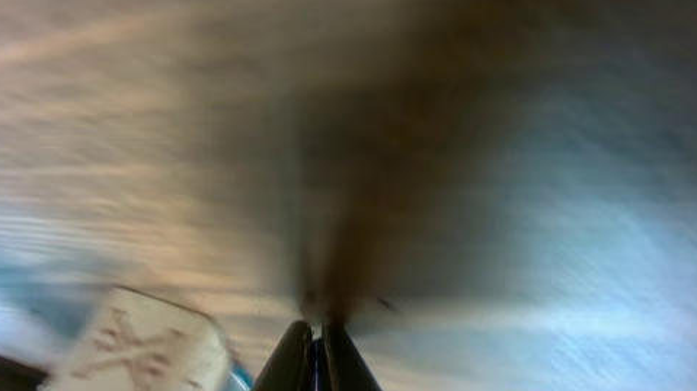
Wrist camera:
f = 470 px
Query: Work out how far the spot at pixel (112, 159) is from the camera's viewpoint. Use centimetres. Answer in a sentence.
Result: From the viewpoint of this photo, the spot at pixel (112, 159) is 7.1 centimetres away.
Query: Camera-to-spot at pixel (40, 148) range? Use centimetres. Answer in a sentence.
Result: Looking through the camera, the spot at pixel (40, 148) is about 7.6 centimetres away.
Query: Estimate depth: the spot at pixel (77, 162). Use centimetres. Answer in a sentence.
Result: Looking through the camera, the spot at pixel (77, 162) is about 7.5 centimetres away.
